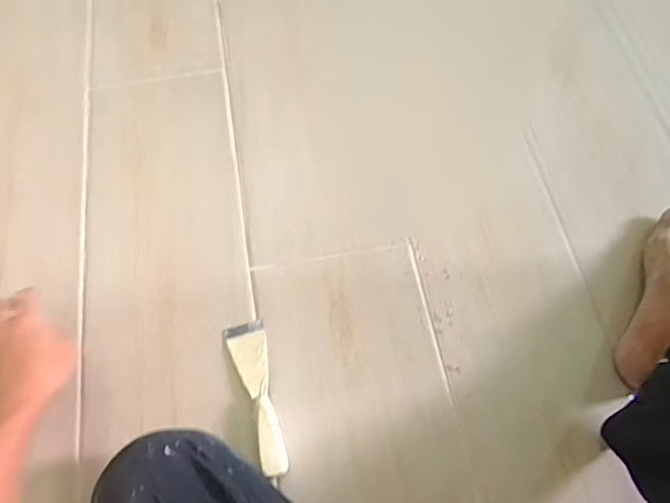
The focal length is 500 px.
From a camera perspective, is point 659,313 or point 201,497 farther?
point 659,313

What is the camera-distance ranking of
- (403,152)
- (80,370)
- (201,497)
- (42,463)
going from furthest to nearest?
1. (403,152)
2. (80,370)
3. (42,463)
4. (201,497)

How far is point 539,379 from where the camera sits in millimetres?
558

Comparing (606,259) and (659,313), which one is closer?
(659,313)

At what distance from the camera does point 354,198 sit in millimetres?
649

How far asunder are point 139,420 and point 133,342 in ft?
0.291

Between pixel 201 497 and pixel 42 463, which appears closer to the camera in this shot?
pixel 201 497

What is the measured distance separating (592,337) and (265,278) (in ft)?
1.275

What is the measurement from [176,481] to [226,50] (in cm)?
60.8

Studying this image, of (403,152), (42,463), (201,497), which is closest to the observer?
(201,497)

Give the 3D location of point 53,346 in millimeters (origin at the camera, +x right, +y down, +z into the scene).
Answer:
(-261, 88, 462)

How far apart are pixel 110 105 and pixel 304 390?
0.480 meters

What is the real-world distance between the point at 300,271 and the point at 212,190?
0.166 m

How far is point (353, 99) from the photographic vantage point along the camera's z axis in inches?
28.49

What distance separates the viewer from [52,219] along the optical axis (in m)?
0.639

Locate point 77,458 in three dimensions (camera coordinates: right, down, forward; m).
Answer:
(-0.272, 0.219, 0.525)

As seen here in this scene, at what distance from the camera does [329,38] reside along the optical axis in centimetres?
75.5

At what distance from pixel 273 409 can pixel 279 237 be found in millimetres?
205

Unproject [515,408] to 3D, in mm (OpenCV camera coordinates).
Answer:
(199, 173, 548)

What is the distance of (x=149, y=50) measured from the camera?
757 mm

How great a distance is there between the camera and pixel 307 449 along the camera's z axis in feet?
1.723

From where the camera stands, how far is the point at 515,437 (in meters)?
0.537

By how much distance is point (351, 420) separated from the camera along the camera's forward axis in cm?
53.7
